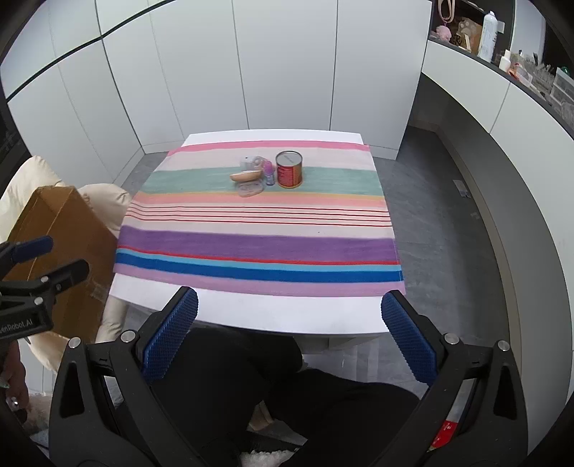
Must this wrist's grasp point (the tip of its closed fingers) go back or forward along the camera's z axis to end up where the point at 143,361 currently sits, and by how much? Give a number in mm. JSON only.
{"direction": "back", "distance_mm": 74}

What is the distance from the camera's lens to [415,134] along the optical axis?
4.690ft

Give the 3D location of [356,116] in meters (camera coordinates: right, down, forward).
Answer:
(0.367, -0.594, 1.048)

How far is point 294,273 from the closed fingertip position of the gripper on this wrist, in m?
0.232

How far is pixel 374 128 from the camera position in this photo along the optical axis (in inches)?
42.75

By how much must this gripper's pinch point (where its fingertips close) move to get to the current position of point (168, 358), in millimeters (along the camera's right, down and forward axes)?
(-52, 19, -58)

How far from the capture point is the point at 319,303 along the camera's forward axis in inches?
12.86

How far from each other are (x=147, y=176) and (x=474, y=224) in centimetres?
204.9

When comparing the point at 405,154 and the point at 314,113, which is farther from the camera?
the point at 405,154

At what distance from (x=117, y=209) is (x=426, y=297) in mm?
1092

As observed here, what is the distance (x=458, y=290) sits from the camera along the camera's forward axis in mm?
745

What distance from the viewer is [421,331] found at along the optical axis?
0.228 feet

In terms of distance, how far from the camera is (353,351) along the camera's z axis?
2.205ft

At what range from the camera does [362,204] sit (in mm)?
439

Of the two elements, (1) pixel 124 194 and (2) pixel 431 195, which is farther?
(2) pixel 431 195

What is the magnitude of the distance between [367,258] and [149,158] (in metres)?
1.626

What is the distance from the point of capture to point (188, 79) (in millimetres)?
934

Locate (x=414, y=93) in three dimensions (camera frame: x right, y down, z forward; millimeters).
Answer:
(654, -691, 848)

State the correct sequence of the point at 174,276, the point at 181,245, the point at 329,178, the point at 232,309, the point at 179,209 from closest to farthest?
1. the point at 232,309
2. the point at 174,276
3. the point at 181,245
4. the point at 179,209
5. the point at 329,178

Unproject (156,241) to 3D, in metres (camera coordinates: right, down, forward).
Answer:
(-0.270, 0.029, 0.398)

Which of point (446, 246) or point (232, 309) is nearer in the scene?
point (232, 309)

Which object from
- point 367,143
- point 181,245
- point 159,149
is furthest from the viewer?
point 159,149

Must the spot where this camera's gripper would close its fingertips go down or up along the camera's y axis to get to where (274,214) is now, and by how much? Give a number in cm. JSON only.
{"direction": "up", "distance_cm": 6.0}

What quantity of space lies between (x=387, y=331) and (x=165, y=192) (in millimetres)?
549

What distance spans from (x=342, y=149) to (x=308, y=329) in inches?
17.63

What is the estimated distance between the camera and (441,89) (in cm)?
117.2

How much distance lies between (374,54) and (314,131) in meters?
0.634
